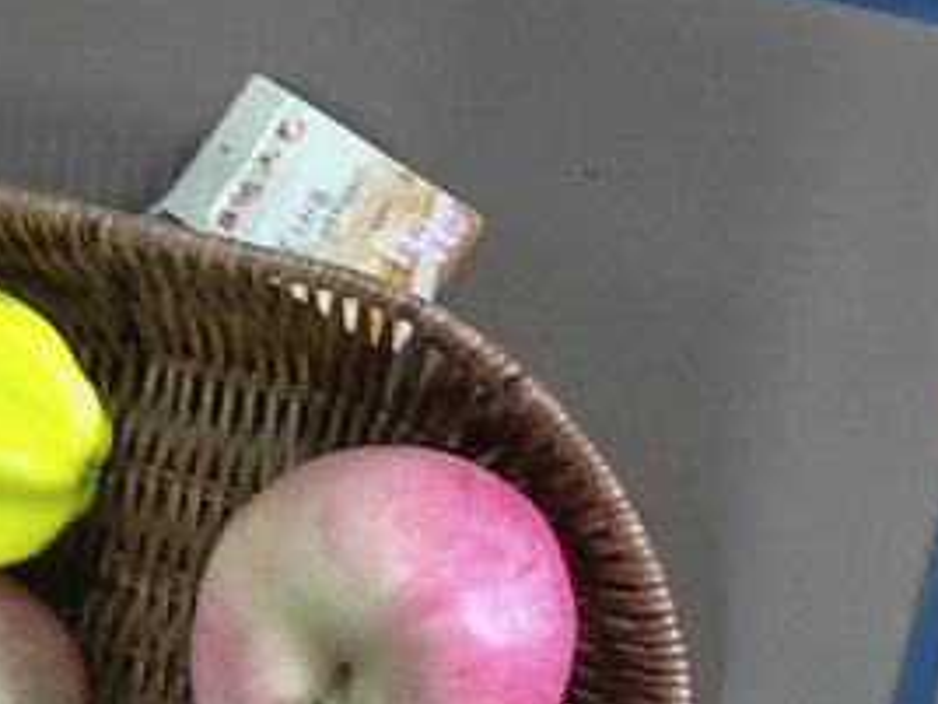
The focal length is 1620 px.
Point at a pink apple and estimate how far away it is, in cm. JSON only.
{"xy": [383, 611], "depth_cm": 32.5}
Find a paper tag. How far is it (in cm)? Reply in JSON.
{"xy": [281, 173], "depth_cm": 40.6}
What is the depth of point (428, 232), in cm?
40.7
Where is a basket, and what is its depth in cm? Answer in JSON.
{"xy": [236, 359], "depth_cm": 40.2}
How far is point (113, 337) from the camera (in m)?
0.407
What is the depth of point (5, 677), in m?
0.367
